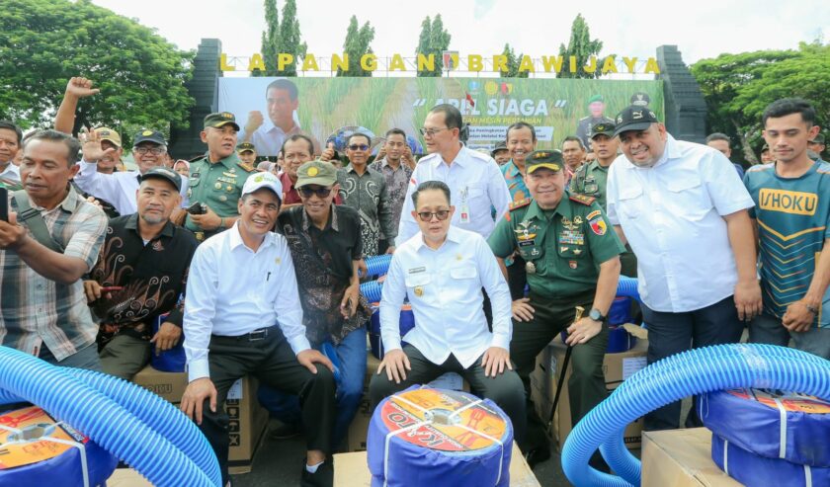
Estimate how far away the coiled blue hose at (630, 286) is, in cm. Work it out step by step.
Endpoints: (616, 294), (640, 299)
Real size ≈ 18.6 cm
Size in pixels = sqrt((640 - 616)^2 + (299 - 294)^2) = 25 px
Focal length ≈ 480 px
Depth = focal length * real size / size in pixels = 480 * 18.6 / 25 = 357.1 cm
